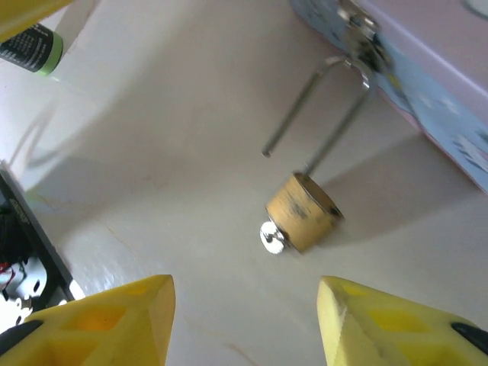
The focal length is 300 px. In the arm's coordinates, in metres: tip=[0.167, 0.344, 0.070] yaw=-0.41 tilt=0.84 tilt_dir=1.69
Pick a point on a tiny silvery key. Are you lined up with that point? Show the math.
Tiny silvery key: pixel (271, 237)
Going straight down, the gripper lands at: (306, 278)
Offset right in the picture: about -0.017 m
Offset up in the picture: about 0.020 m
Picture right, in the arm's axes = (cos(yaw), sin(yaw)) = (cos(-0.41), sin(-0.41)) = (0.917, -0.399)
Picture up, in the arm's axes = (-sin(yaw), cos(yaw)) = (0.399, 0.917)
Move = offset right * picture right + offset up * picture up = -0.017 * (0.917, -0.399) + 0.020 * (0.399, 0.917) = (-0.008, 0.025) m
New position = tip + move = (0.167, 0.344) + (-0.008, 0.025) = (0.159, 0.369) m
Distance to move = sqrt((-0.008)^2 + 0.025^2) = 0.026 m
Lined up (within 0.02 m)? 0.026 >= 0.02, so no
